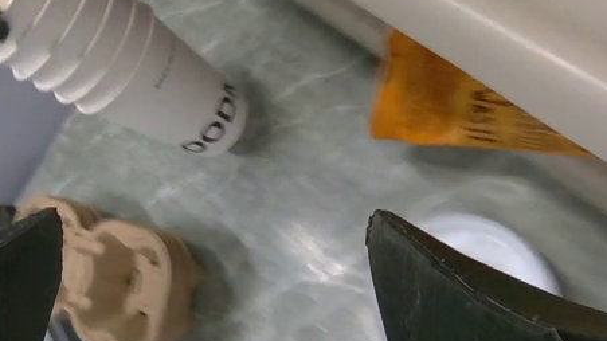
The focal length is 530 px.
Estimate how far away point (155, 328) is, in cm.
38.7
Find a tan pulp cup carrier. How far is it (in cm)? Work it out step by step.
Location: (113, 283)
Edge pixels: (82, 337), (120, 221)
Size in the image = sqrt((120 - 82)^2 + (337 - 221)^2) = 122 px
Actual size: about 10.1 cm
Depth = focal length * actual size / size in the image = 530 * 10.1 / 122 = 43.9 cm
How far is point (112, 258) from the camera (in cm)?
45.3
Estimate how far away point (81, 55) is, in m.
0.32
